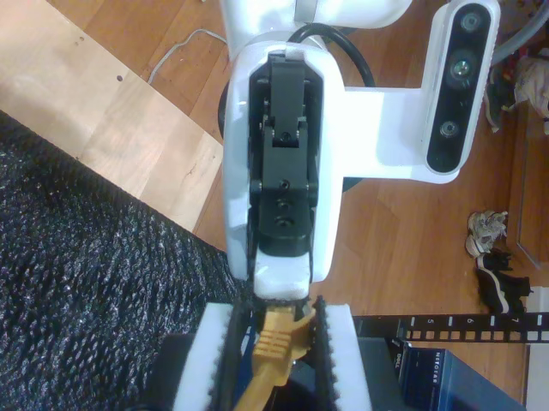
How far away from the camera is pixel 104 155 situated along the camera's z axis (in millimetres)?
668

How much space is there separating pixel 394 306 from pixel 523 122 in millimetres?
2239

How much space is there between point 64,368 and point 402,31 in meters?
2.775

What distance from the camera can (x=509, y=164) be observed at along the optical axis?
3.902 meters

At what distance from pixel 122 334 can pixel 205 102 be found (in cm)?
158.9

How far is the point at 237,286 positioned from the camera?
646 mm

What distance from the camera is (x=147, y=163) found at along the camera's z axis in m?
0.712

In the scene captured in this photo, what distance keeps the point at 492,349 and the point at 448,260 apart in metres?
0.738

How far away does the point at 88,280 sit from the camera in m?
0.509

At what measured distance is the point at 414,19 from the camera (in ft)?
9.818

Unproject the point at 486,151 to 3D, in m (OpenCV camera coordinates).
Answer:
(1.430, -0.358, 3.650)

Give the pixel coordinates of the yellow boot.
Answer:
[275, 338]

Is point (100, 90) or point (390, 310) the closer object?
point (100, 90)

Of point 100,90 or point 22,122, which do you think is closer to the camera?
point 22,122

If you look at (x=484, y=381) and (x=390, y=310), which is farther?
(x=390, y=310)

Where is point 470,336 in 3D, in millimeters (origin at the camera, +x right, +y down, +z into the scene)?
(198, 139, 551)

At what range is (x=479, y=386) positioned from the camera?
59.3 cm

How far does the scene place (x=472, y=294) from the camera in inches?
126.57
